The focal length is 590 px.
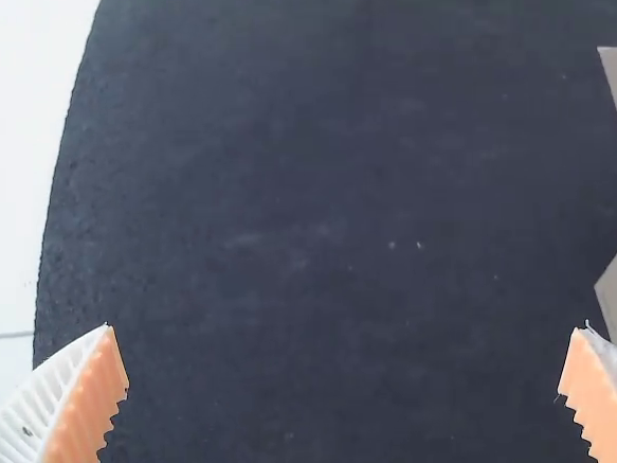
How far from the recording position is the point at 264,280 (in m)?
0.420

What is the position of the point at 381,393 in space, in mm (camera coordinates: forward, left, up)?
(370, -47, -106)

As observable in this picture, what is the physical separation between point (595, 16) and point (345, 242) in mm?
417

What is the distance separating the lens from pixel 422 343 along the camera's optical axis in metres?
0.385

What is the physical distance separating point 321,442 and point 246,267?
5.50 inches

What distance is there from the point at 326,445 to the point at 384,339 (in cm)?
8.3

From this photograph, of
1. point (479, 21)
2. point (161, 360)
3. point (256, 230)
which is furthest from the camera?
point (479, 21)

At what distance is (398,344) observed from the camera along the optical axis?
15.22 inches

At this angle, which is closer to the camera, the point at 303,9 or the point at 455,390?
the point at 455,390

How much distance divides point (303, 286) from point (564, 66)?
344 mm

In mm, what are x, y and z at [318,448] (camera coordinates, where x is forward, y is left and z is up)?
(355, -5, -139)

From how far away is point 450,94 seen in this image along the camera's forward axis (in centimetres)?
49.9

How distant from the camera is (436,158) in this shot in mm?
464

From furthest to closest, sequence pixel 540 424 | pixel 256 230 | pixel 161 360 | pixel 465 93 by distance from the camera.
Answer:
1. pixel 465 93
2. pixel 256 230
3. pixel 161 360
4. pixel 540 424

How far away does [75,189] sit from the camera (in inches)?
18.87

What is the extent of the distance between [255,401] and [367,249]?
0.137m

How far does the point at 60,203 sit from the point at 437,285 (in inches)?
12.81

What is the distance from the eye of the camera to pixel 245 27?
0.571 m

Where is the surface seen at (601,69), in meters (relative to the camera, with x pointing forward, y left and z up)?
(0.512, -0.298, 0.170)

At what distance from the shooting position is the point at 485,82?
50.6cm

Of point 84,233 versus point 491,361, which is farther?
point 84,233

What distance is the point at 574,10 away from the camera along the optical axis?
0.565m

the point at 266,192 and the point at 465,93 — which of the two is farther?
the point at 465,93
